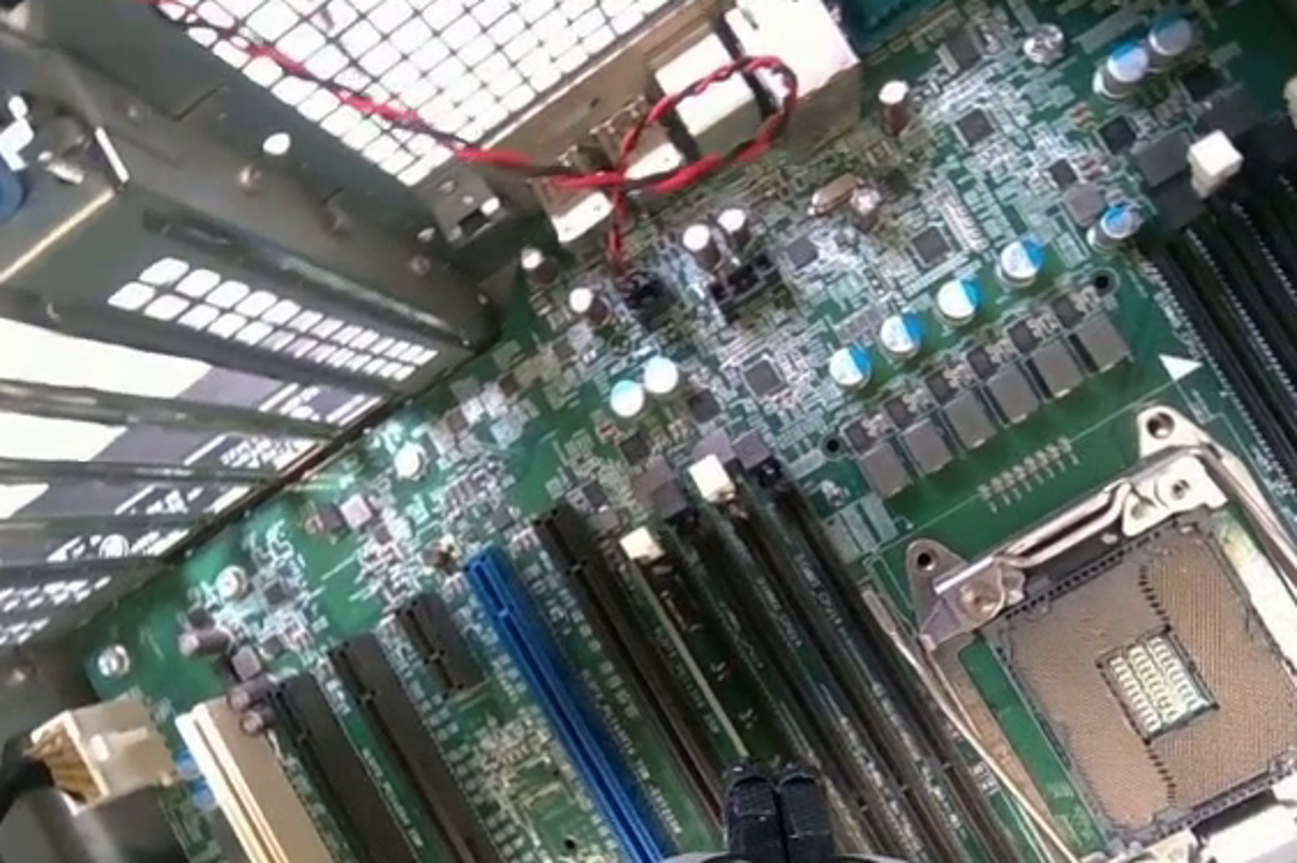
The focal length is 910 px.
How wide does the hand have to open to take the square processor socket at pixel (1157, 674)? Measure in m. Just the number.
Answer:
0.048
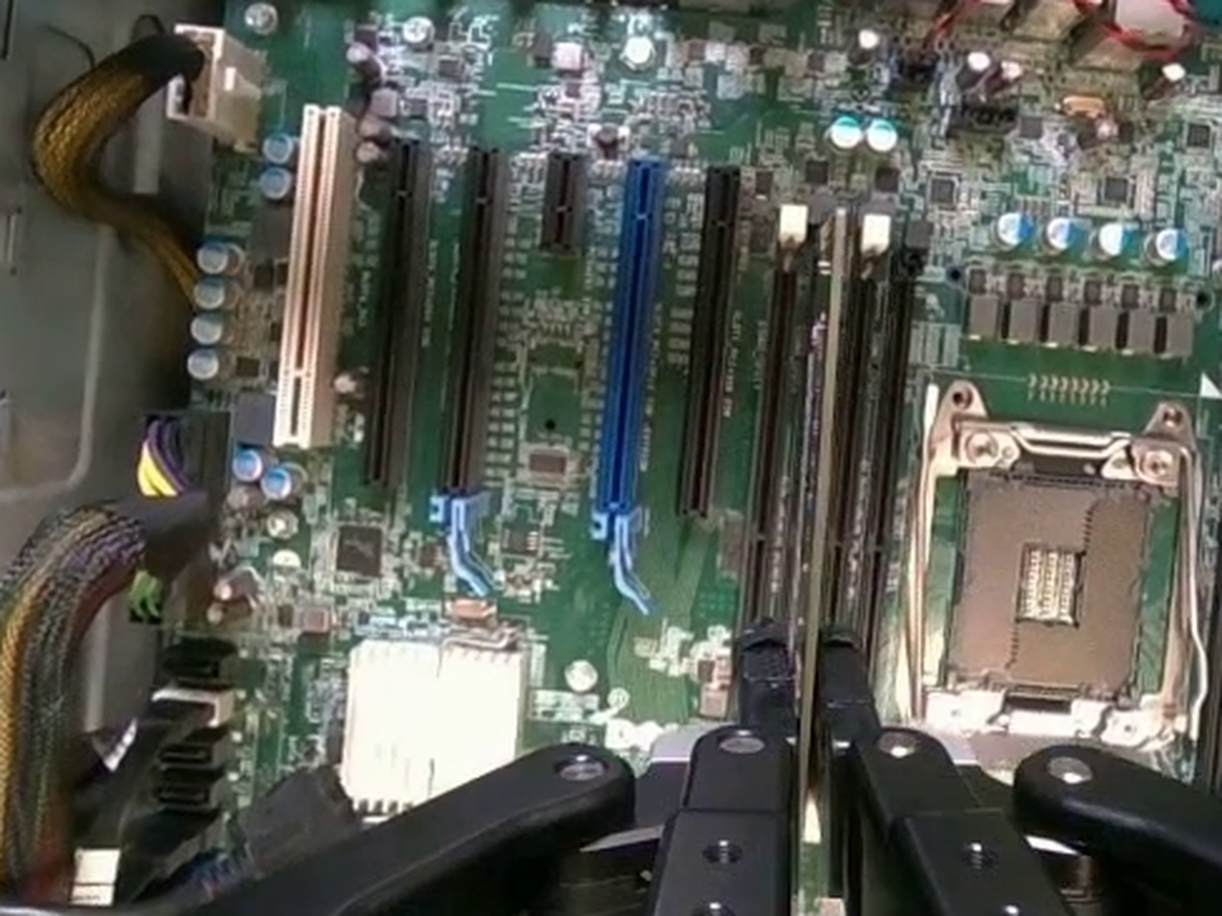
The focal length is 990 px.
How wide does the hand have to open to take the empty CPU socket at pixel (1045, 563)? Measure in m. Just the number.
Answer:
0.046
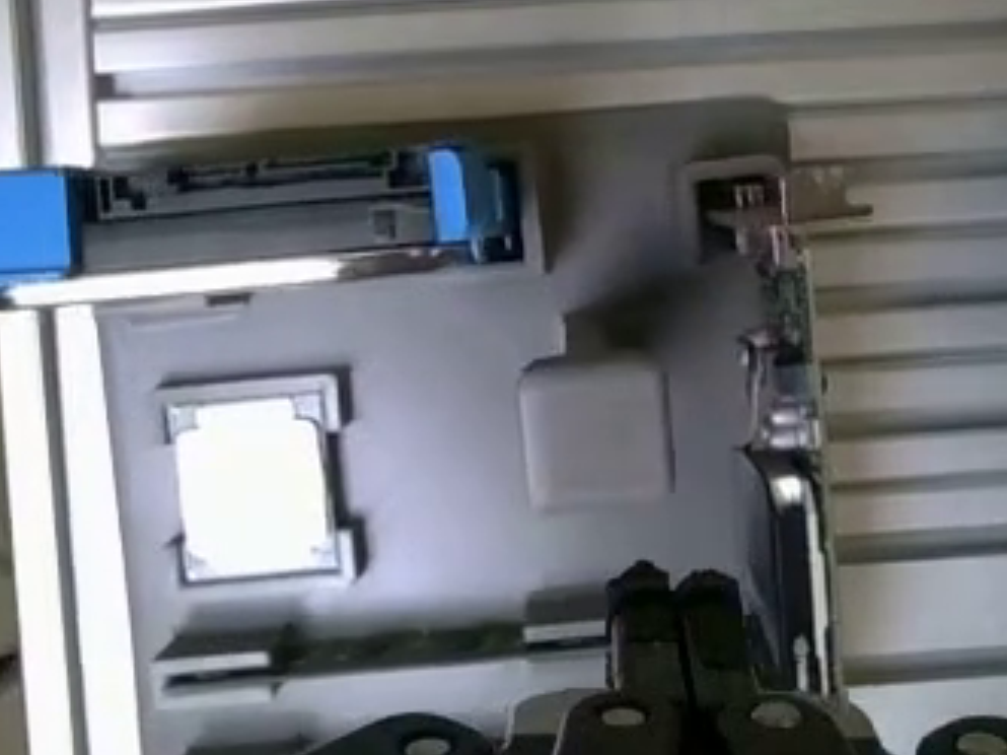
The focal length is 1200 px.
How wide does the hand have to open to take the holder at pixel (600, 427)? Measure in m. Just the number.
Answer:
0.028
